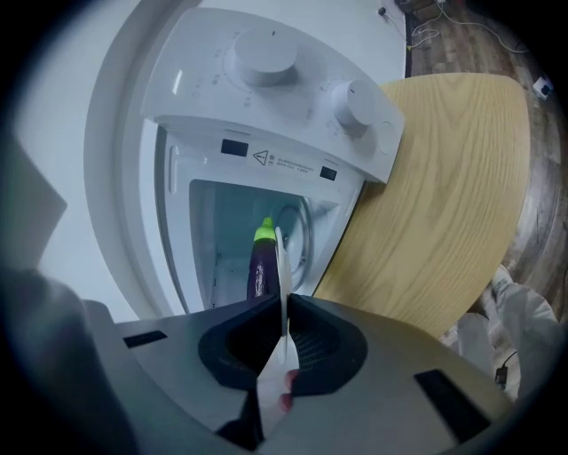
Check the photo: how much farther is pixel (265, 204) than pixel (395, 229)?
around 24.9 cm
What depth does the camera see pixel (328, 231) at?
around 20.5 cm
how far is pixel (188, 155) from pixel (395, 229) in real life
around 24.1 cm
